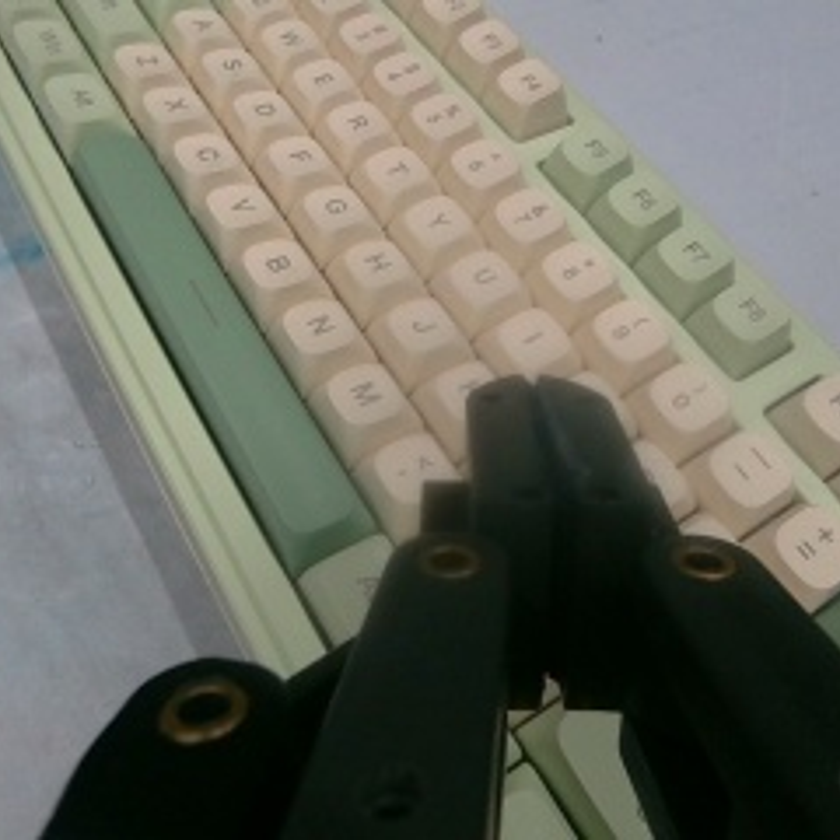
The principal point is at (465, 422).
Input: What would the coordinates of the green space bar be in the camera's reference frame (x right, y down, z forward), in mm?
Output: -29, 14, 137
